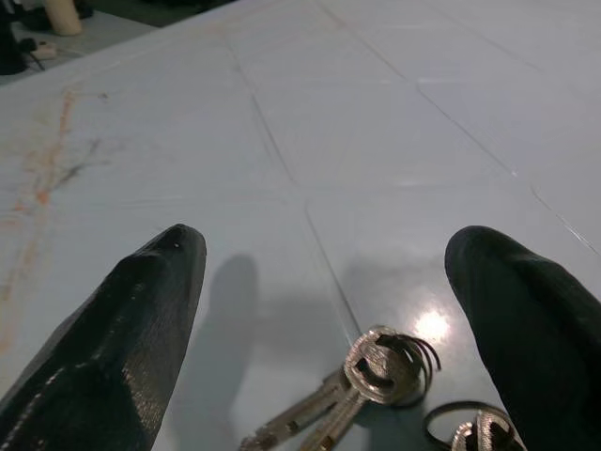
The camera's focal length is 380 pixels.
> Range to the point at (512, 56)? (in centimetres)
31.1 cm.
> Pick the farther one: the point at (425, 54) or the point at (71, 123).
The point at (425, 54).
> Which one is deeper in the image, the point at (491, 142) or the point at (516, 80)?
The point at (516, 80).
> What is the direct line distance between the point at (512, 56) and the point at (491, 142)? (in centimetres)
15.0 cm.
> Camera-to-point at (255, 54) range? (in centimetres)
28.7 cm.
> Estimate, in the real 3D scene, the distance from the point at (516, 80) to the point at (425, 54). (in centimetres)
7.1 cm.
> Is the point at (392, 55) in excess of 70 cm from the lens?
No.
> How much distance lies between the point at (392, 55) and the point at (71, 123), point to point? (in centimetres)
23.2 cm.
